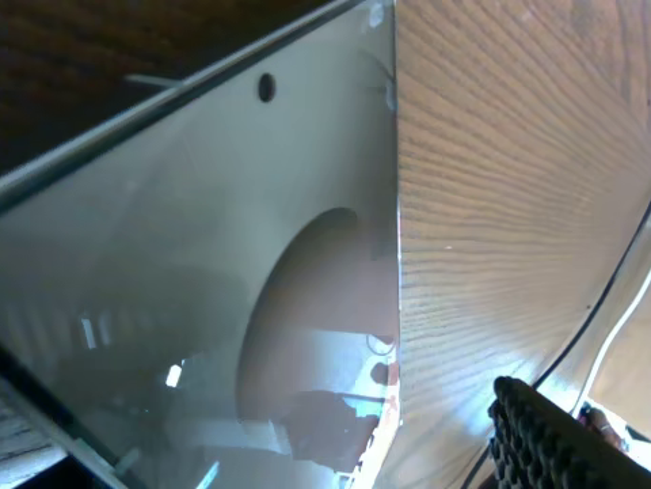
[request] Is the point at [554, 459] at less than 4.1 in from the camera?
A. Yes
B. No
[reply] A
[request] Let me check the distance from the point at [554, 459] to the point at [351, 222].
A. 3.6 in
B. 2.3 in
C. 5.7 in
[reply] B
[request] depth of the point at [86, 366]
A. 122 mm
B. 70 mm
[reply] B
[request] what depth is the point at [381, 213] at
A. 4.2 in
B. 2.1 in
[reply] A
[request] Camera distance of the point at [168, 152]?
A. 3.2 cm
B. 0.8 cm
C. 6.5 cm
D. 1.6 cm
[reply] C
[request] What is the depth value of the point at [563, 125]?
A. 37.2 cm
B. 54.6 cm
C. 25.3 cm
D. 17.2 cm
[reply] D
